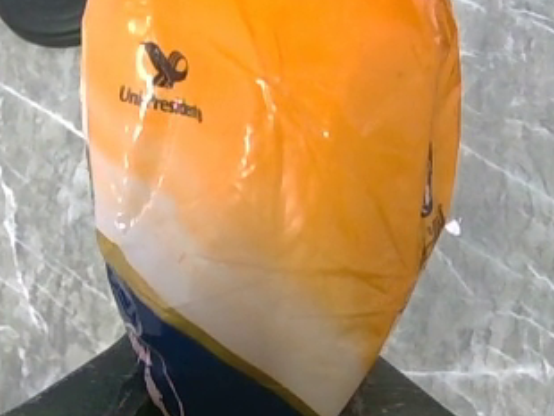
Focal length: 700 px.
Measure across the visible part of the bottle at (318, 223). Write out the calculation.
Real size ≈ 4.3 cm
Opposite edges: (97, 223), (442, 223)
Size in pixels = 442 - 97 = 345 px
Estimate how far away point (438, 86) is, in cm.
8.4
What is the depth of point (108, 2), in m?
0.083
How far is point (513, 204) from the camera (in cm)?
41.7
